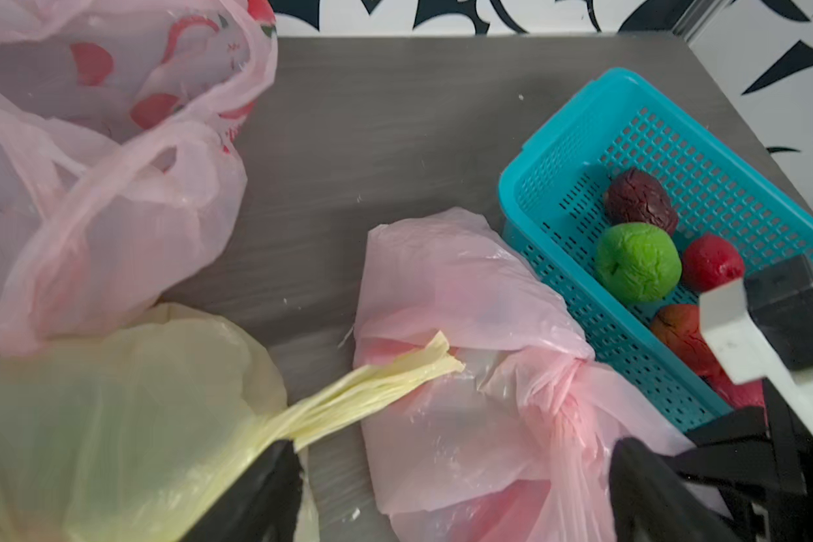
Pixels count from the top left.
Query: If a hook dragged the round red apple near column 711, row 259 horizontally until it lined up with the picture's centre, would it move right or left?
Result: left
Query: For the round red apple to come late in a sideways sweep across the picture, which side should the sweep start on, left or right?
Result: left
